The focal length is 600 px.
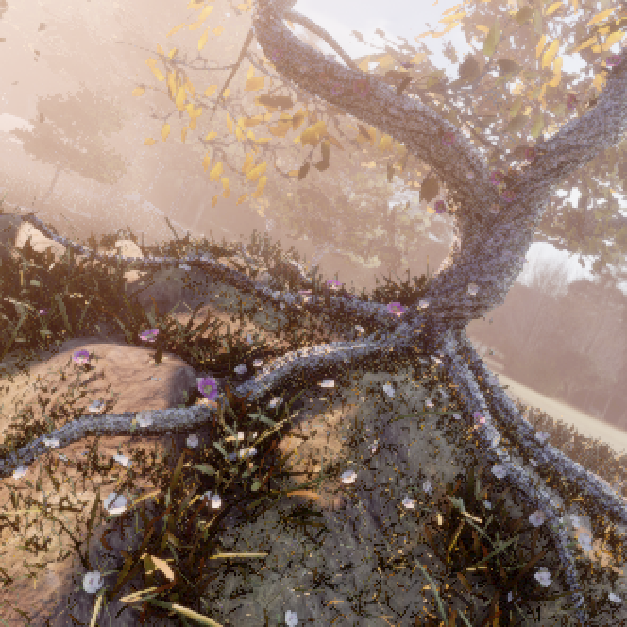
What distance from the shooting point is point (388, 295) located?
49.6ft

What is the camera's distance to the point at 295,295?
14214 mm

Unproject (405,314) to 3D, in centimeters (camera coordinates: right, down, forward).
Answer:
(221, -1, 1411)

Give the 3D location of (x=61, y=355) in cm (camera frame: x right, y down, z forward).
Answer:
(-420, 67, 1073)

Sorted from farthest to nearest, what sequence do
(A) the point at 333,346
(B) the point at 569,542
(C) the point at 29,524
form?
(A) the point at 333,346, (B) the point at 569,542, (C) the point at 29,524

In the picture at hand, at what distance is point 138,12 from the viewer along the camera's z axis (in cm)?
5552

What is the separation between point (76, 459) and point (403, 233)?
4174 cm

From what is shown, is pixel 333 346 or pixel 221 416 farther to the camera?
pixel 333 346

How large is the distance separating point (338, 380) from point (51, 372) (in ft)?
15.4

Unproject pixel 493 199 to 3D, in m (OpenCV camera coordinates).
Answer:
(4.38, -2.77, 14.05)

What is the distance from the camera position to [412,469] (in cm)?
1023

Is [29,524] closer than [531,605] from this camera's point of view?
Yes

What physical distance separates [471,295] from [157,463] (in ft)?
25.3

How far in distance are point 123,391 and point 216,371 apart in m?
1.73

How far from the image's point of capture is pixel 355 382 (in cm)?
1075

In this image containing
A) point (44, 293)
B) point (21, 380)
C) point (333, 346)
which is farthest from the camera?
point (44, 293)

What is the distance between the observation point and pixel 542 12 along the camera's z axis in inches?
1563

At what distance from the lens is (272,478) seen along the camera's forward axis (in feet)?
29.5

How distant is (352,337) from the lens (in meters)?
13.0

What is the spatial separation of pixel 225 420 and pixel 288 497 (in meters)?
1.84

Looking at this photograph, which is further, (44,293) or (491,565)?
(44,293)

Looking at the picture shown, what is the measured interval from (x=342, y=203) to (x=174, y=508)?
39615 millimetres

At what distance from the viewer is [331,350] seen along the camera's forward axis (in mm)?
11815
